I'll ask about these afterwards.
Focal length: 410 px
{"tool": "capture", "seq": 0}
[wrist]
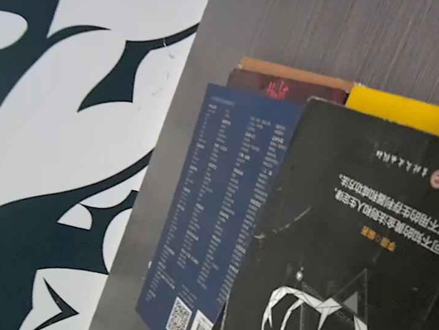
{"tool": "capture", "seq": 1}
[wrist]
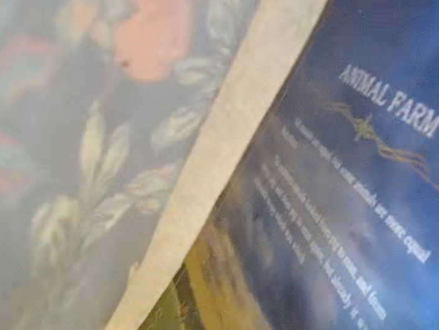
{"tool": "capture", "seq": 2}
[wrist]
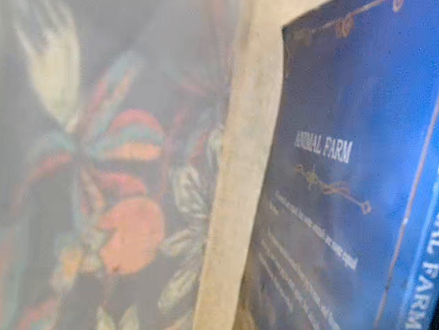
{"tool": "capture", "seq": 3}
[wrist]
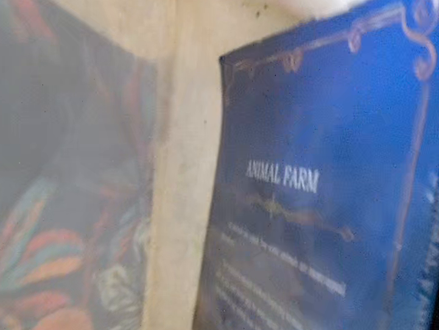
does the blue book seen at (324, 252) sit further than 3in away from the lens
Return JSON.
{"value": true}

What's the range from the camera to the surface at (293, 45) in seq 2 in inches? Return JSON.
{"value_in": 6.3}

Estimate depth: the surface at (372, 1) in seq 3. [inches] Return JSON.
{"value_in": 3.7}

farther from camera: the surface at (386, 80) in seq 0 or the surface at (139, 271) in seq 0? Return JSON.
{"value": "surface at (139, 271) in seq 0"}

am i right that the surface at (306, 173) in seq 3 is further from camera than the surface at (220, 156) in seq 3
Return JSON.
{"value": false}

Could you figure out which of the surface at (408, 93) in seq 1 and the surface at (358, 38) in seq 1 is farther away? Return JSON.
{"value": "surface at (358, 38) in seq 1"}

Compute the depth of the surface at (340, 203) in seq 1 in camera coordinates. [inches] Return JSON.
{"value_in": 4.5}

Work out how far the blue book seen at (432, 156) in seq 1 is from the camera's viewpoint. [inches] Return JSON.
{"value_in": 3.6}

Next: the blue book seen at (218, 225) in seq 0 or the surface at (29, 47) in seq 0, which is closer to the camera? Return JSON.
{"value": "blue book seen at (218, 225) in seq 0"}

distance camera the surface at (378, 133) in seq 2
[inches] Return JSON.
{"value_in": 3.5}

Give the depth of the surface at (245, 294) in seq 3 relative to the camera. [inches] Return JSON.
{"value_in": 5.4}

